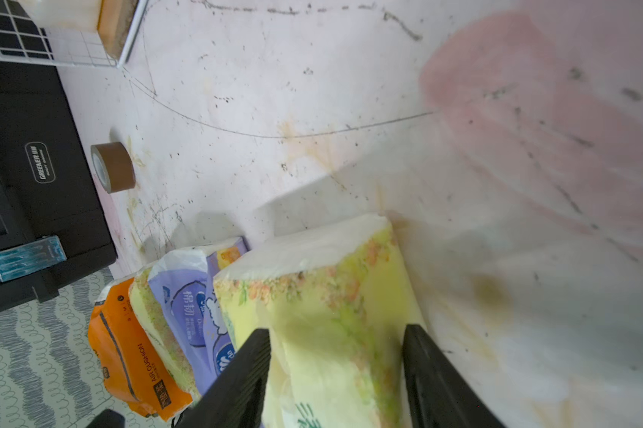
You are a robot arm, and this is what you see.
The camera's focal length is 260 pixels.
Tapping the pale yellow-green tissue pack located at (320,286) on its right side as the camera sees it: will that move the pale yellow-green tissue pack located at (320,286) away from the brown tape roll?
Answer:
No
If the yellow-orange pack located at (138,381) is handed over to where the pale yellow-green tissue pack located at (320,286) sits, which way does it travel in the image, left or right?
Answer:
Right
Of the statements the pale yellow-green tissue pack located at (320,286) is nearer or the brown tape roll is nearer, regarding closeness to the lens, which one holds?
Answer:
The pale yellow-green tissue pack is nearer
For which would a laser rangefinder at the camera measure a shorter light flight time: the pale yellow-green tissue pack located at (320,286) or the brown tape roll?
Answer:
The pale yellow-green tissue pack
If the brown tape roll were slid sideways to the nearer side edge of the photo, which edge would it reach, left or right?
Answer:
Left
